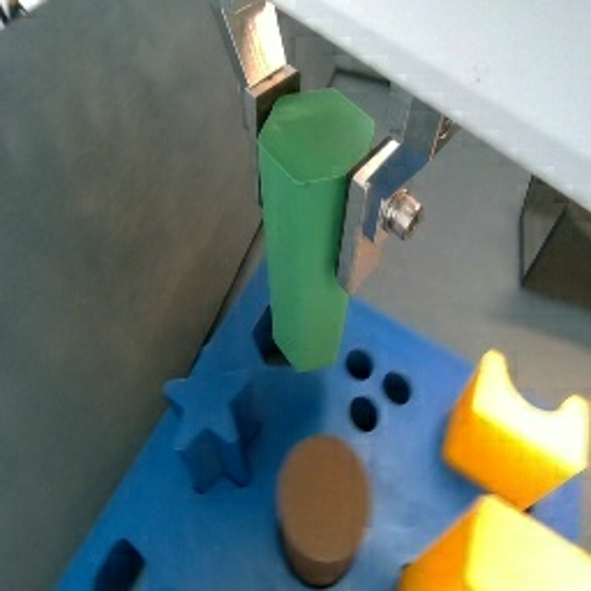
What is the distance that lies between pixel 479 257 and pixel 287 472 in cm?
28.2

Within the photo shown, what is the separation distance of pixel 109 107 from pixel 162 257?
0.093m

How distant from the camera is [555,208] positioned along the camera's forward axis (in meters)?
0.362

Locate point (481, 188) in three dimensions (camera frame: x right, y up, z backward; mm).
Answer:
(214, 92, -399)

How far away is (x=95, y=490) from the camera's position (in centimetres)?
23.1

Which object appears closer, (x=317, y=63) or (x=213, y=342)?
(x=213, y=342)

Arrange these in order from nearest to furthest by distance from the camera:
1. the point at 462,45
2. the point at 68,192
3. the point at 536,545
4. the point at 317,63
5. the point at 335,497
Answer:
the point at 462,45
the point at 536,545
the point at 335,497
the point at 68,192
the point at 317,63

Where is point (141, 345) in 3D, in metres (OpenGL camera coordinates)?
(-0.108, -0.026, -0.265)

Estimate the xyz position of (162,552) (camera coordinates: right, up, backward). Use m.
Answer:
(-0.067, -0.102, -0.191)

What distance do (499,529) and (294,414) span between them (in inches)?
5.38

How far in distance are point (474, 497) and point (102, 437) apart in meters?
0.230

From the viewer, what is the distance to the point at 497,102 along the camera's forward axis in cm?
6.3

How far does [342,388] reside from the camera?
234 millimetres

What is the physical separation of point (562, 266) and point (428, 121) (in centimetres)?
28.8

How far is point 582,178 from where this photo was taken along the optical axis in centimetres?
5.9

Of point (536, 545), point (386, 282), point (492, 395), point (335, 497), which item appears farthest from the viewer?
point (386, 282)

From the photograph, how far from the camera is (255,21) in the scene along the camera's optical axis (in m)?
0.122

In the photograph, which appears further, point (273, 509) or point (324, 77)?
point (324, 77)

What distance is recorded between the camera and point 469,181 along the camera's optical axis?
40.5cm

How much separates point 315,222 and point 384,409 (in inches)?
5.38

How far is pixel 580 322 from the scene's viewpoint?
0.315 m

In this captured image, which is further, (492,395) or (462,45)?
(492,395)

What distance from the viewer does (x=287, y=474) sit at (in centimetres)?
15.9
